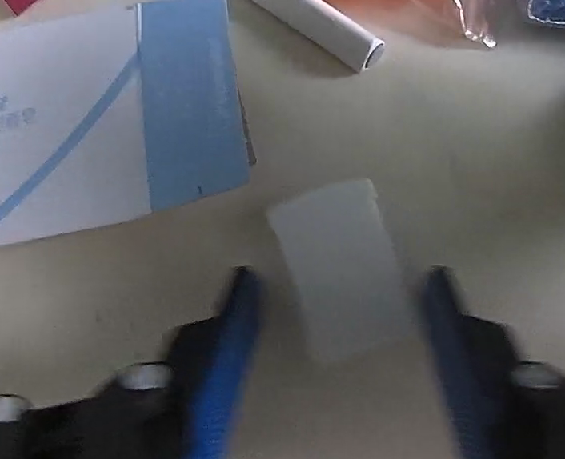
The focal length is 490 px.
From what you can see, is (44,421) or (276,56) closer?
(44,421)

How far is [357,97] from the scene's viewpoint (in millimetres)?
142

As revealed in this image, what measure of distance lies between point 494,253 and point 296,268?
5.5cm

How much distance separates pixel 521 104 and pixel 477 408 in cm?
10.1

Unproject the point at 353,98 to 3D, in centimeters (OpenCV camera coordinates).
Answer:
(2.1, -3.9, 14.2)

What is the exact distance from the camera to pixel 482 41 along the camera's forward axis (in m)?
0.14

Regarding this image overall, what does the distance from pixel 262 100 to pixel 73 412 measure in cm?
10.2

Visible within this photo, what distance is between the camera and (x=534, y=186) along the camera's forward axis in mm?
130

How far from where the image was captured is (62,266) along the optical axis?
141 mm

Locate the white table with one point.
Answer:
(540,271)

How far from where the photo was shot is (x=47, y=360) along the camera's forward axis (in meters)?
0.14

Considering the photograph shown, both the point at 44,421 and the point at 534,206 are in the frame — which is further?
the point at 534,206

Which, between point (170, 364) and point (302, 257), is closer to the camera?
point (170, 364)

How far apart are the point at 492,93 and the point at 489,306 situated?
65mm

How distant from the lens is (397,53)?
5.67 inches

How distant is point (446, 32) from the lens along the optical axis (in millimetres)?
144

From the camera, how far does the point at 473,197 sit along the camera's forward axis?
13.2cm

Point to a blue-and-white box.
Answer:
[50, 134]

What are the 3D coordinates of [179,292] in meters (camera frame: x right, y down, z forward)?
(-0.029, 0.018, 0.135)
